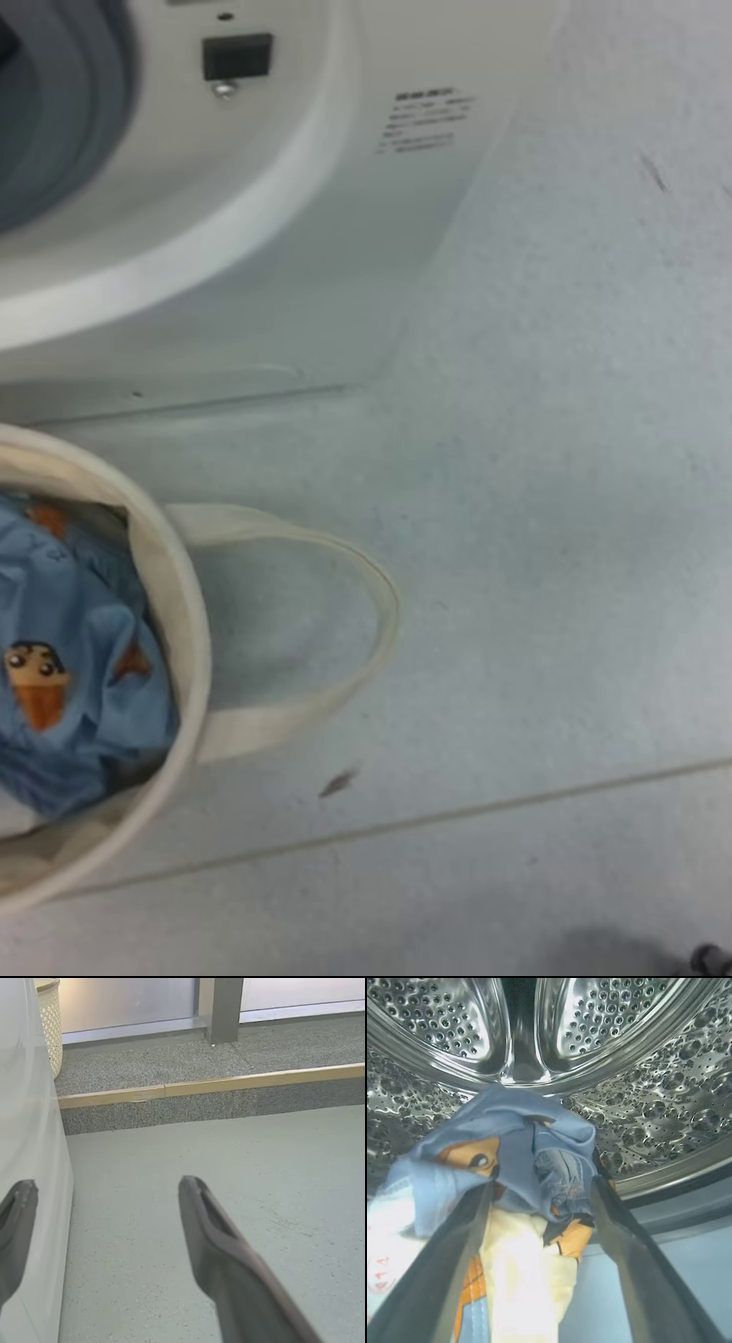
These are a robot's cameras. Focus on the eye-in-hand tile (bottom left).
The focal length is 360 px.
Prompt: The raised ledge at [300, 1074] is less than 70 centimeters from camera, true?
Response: No

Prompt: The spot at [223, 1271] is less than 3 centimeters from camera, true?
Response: No

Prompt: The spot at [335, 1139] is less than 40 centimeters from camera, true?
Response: No

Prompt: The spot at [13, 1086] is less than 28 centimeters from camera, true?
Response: No

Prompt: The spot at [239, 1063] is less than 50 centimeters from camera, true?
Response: No

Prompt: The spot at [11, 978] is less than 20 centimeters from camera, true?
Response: No

